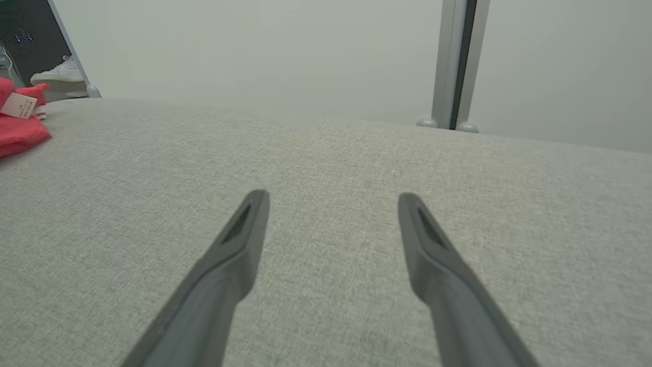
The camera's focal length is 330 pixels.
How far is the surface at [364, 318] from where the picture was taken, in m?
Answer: Around 0.146 metres.
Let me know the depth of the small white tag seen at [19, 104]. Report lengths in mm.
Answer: Around 346 millimetres.
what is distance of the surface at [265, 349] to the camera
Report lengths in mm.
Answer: Around 140 millimetres.
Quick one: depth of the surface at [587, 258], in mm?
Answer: Around 162 millimetres.
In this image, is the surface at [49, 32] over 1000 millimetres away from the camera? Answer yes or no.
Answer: Yes.
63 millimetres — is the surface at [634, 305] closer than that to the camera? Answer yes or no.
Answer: No.
